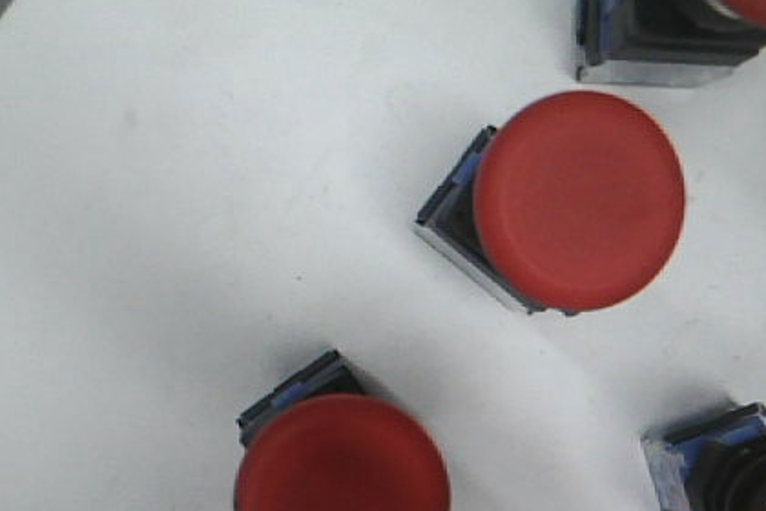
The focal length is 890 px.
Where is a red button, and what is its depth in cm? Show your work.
Pixel: (341, 488)
Endpoints: (236, 500), (449, 500)
Size in the image = 449 - 236 = 213 px
Actual size ~ 3.8 cm
Depth = focal length * actual size / size in the image = 890 * 3.8 / 213 = 15.9 cm
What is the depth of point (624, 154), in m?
0.159
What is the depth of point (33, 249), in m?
0.216
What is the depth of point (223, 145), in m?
0.220
